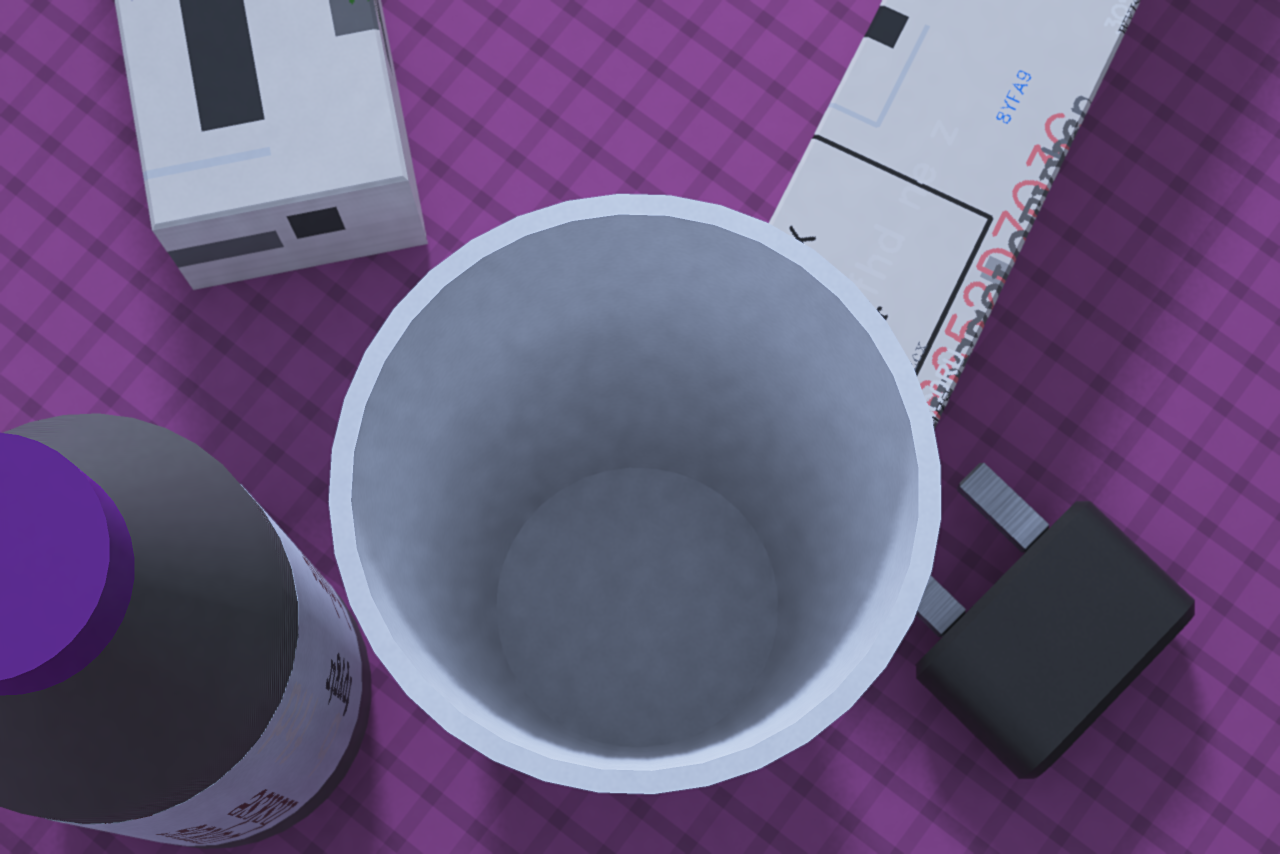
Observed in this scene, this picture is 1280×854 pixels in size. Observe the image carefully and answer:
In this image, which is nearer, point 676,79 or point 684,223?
point 684,223

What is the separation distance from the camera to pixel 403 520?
324 millimetres

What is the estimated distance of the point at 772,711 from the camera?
329 mm

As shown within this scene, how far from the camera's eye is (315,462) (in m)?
0.411

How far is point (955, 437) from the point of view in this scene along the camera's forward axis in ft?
1.350

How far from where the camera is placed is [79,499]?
10.19 inches

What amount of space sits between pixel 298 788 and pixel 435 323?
0.099m

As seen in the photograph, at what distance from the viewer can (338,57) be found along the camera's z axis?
0.389 m

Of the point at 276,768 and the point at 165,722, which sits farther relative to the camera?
the point at 276,768

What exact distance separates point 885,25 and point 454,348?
12.0cm

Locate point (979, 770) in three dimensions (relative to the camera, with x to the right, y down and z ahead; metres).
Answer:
(0.062, 0.062, 0.397)

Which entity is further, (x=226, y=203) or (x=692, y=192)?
(x=692, y=192)

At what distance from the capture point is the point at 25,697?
27.2 centimetres

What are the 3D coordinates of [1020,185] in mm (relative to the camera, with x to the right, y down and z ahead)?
(67, -43, 386)

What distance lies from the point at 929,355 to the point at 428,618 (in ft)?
0.344

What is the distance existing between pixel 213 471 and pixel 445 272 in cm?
4.2

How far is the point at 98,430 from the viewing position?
0.299 m
